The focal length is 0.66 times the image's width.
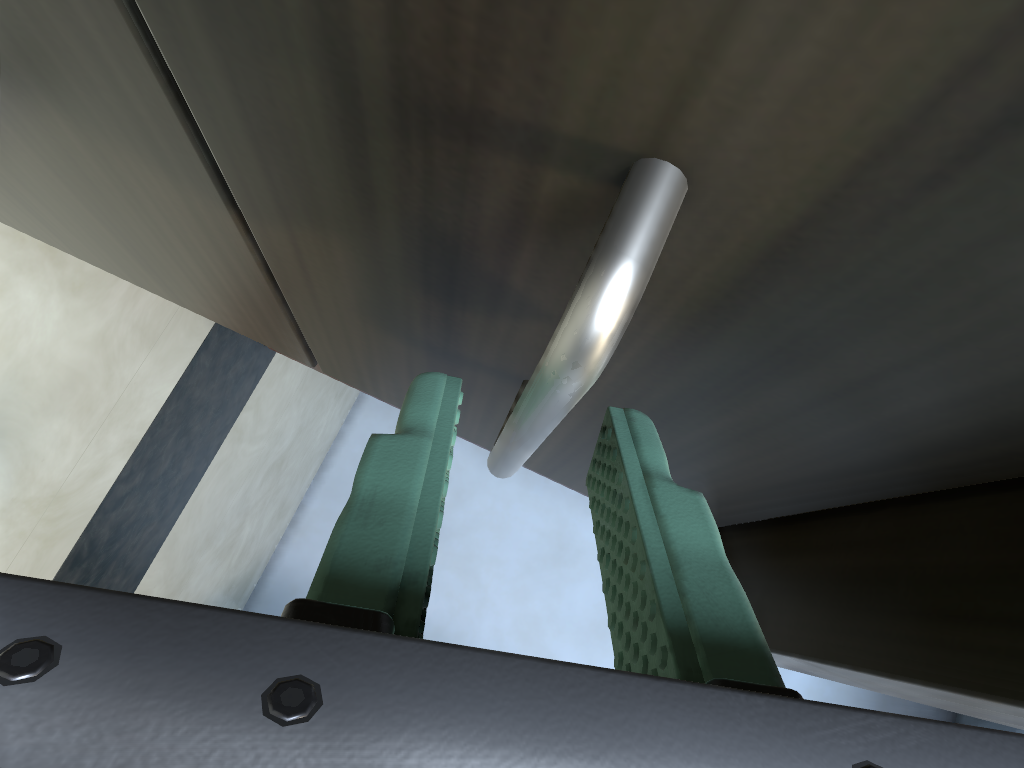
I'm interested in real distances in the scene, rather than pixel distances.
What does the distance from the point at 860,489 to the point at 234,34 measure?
17.2 cm

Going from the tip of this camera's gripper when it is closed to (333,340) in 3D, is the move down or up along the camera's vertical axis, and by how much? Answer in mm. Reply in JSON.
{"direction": "up", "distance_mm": 27}

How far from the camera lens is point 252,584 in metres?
2.392

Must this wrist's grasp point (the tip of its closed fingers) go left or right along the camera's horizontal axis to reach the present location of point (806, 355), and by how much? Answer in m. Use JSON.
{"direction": "right", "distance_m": 0.052}

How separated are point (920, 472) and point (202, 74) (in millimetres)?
170

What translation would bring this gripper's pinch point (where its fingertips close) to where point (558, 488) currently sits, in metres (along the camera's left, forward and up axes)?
(-0.178, 2.519, -0.396)

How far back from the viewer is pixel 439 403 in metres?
0.133

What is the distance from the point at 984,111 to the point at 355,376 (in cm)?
26.4

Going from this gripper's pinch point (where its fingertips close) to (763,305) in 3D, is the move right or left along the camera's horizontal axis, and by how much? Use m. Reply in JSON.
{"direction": "right", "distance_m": 0.041}

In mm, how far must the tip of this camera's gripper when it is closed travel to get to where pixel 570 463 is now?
134

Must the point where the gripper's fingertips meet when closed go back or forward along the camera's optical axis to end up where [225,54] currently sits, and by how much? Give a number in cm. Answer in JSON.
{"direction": "back", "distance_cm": 3.3}

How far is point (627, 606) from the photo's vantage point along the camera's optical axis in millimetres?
107

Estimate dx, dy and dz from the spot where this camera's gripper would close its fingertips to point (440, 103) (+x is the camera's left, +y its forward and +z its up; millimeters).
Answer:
(14, -46, 54)

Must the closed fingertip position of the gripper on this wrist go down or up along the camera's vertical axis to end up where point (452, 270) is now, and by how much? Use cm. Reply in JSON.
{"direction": "up", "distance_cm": 3.7}

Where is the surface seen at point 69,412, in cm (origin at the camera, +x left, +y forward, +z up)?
(60.2, 93.4, -3.9)

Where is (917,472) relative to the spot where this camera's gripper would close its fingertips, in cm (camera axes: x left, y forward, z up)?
(-8.7, 0.1, -1.0)

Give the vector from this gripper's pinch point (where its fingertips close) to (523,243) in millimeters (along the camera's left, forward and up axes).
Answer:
(1, -17, 38)

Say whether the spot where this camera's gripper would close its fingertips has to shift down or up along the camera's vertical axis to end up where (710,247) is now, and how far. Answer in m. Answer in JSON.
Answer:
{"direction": "up", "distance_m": 0.032}

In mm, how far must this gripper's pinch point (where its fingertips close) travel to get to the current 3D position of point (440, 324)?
58

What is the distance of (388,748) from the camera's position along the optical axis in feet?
0.174
